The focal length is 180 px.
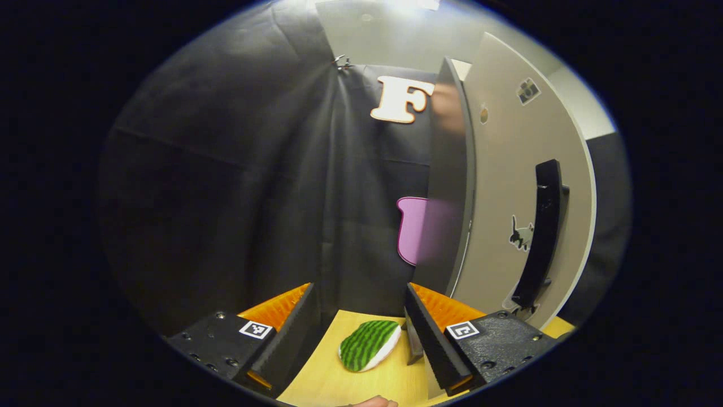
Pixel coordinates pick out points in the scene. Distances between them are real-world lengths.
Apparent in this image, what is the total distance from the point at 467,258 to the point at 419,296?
226 mm

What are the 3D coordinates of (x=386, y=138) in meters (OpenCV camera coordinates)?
(0.094, -0.302, 0.651)

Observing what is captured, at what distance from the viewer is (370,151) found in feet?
2.177

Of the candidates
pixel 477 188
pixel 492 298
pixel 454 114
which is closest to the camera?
pixel 492 298

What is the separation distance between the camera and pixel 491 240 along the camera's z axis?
22.5cm

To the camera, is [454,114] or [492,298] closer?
[492,298]

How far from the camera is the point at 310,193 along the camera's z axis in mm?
554

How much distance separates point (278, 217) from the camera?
43.3 cm

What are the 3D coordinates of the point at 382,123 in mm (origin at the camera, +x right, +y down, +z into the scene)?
(84, -378, 650)

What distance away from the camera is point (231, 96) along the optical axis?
216mm

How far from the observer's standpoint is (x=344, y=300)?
67.7 centimetres

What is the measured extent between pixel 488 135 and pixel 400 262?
0.564 meters

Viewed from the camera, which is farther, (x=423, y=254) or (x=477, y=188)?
(x=423, y=254)

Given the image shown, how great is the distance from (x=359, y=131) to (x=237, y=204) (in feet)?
1.816

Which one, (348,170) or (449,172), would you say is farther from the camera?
(348,170)

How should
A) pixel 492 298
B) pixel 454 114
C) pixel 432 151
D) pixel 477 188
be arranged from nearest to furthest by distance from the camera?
pixel 492 298, pixel 477 188, pixel 454 114, pixel 432 151

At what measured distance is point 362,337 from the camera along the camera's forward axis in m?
0.371

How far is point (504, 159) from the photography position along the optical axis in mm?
203

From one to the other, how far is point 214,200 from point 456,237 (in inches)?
17.94

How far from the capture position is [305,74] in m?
0.425

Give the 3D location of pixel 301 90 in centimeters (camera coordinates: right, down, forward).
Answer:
(-18.8, -41.0, 43.0)

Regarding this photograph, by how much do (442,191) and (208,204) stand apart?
524 millimetres

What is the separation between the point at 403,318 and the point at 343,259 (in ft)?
1.291
